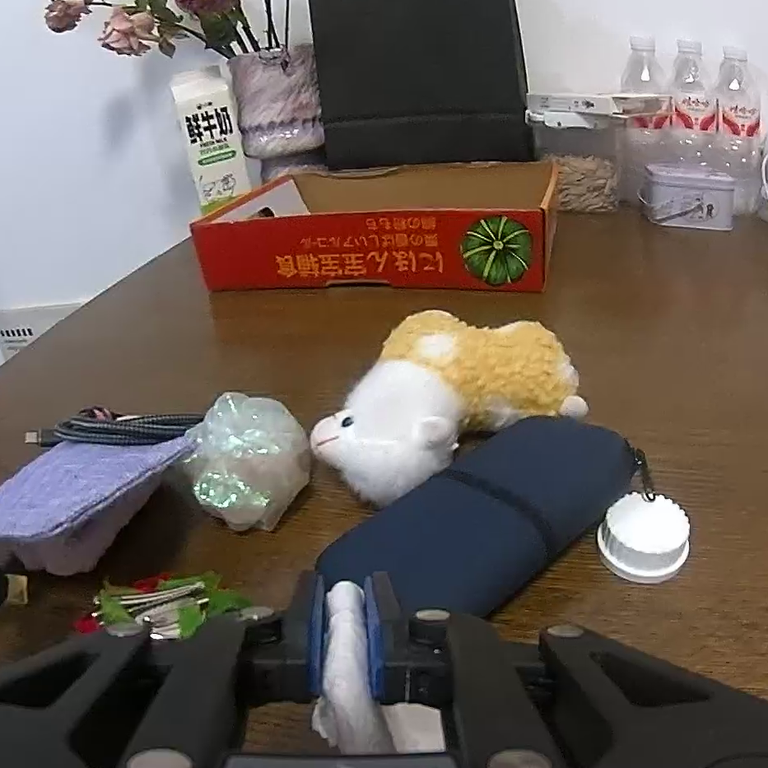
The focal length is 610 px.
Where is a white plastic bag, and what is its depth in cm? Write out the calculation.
Location: (247, 463)
Endpoints: (207, 511), (284, 406)
Size in pixels = sqrt((284 - 207)^2 + (511 - 406)^2) = 130 px
Actual size ≈ 6.0 cm
Distance from the camera = focal length * actual size / size in pixels = 610 * 6.0 / 130 = 28.2 cm
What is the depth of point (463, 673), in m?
0.08
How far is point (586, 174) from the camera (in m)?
0.64
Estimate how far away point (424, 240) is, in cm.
47.9
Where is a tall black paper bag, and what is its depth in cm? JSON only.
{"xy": [421, 47], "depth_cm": 60.5}
